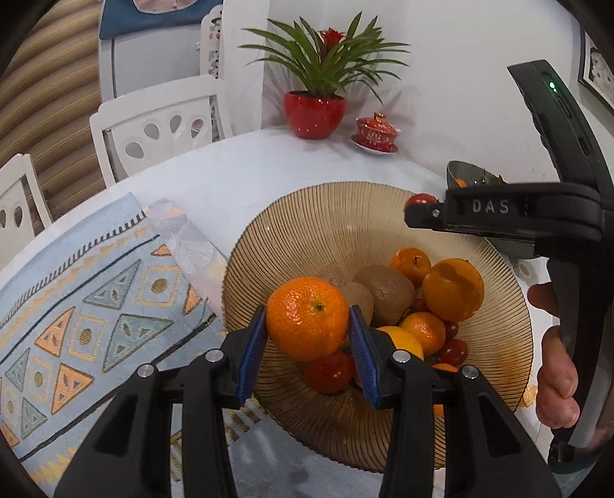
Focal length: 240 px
Looking at the picture, what's the actual width of the orange located at 307,312? Roughly is fine. 40 millimetres
Where along the depth axis is the orange located at 307,312, counting from the camera? Roughly is fine. 103 millimetres
How far would I have to move to get from the orange located at 307,312 to the gold bowl located at 329,229 in a straight line? Roughly is fine. 155 millimetres
What's the range from the camera to the gold bowl? Roughly is fine. 248 millimetres
